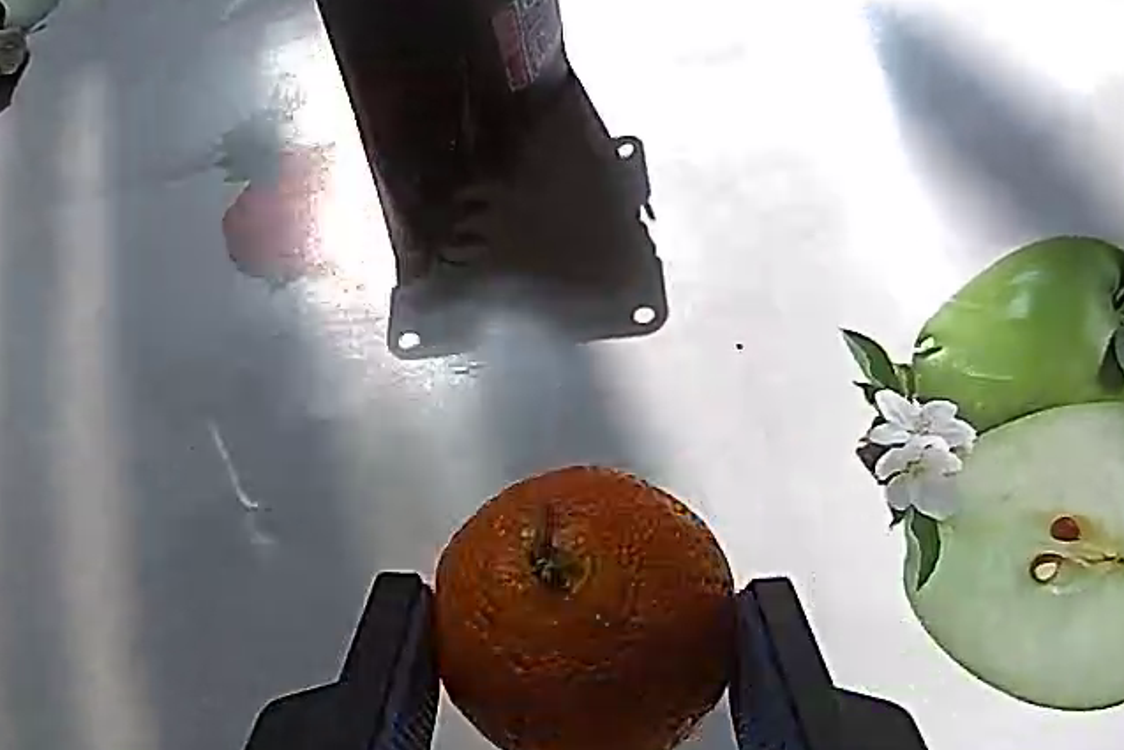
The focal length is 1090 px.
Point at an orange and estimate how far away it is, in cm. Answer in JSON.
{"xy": [586, 618], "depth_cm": 10.6}
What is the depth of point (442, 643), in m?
0.112
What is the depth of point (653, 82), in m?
0.268
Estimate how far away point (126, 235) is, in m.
0.258
